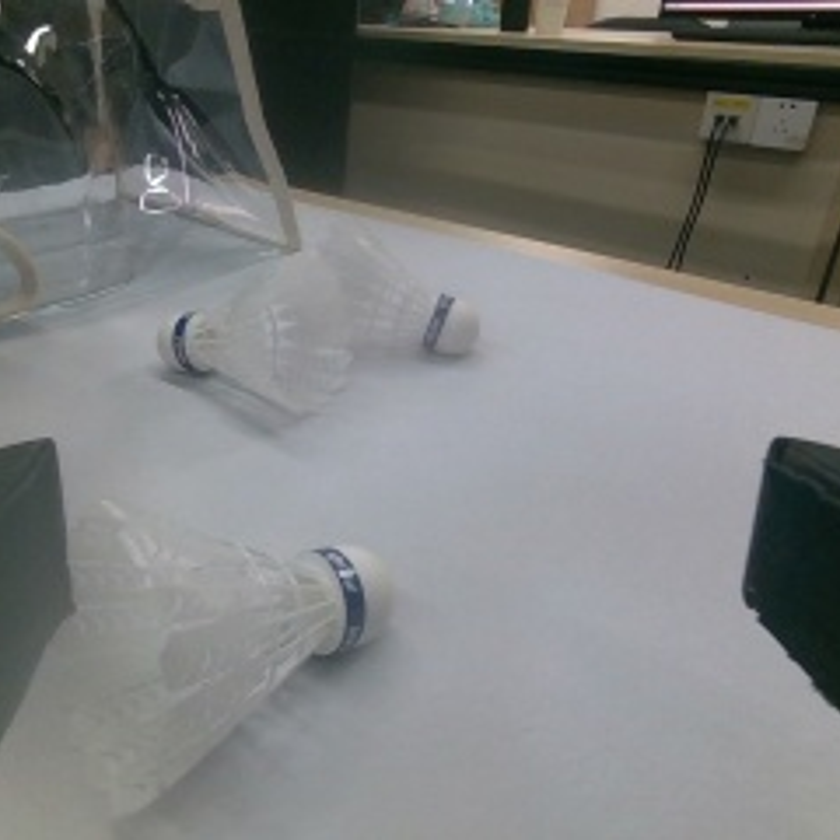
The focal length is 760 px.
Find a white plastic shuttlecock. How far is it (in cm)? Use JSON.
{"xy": [201, 617], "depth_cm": 14.4}
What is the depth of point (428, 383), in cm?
32.8
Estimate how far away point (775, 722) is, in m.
0.176
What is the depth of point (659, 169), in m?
1.543
